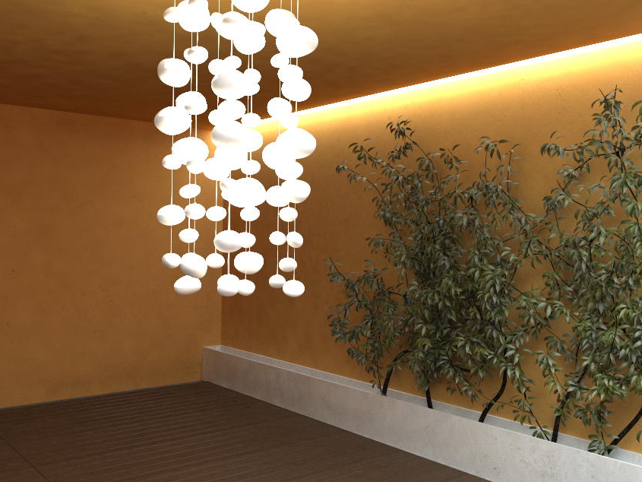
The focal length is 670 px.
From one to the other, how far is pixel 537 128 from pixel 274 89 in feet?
7.35

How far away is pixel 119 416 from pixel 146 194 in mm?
2504

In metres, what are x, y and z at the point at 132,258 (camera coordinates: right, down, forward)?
(-2.10, 0.20, 7.47)

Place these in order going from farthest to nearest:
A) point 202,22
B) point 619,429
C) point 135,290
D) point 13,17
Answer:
point 135,290 > point 619,429 > point 13,17 > point 202,22

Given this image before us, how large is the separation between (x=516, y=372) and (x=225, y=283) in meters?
2.76

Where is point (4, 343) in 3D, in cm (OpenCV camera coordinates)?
(-313, 101, 665)

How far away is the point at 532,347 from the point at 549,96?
1.79 metres

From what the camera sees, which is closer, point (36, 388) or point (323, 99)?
point (323, 99)

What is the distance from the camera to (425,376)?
553 centimetres

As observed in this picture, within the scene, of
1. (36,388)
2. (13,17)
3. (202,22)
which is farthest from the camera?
(36,388)

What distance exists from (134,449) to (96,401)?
5.71 feet

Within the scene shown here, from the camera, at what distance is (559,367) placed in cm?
469

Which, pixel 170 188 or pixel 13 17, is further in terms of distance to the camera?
pixel 170 188

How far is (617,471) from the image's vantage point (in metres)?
4.11

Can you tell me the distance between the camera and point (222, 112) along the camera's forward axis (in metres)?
2.77

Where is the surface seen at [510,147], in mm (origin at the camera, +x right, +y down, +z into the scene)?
(1404, -692, 5011)

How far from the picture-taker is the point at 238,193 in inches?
103

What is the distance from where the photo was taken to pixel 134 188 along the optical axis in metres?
7.47

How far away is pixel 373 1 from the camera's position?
11.9 ft

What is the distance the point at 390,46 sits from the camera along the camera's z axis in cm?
447

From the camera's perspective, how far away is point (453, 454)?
509 cm

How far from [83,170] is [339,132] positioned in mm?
2785

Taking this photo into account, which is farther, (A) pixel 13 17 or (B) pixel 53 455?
(B) pixel 53 455
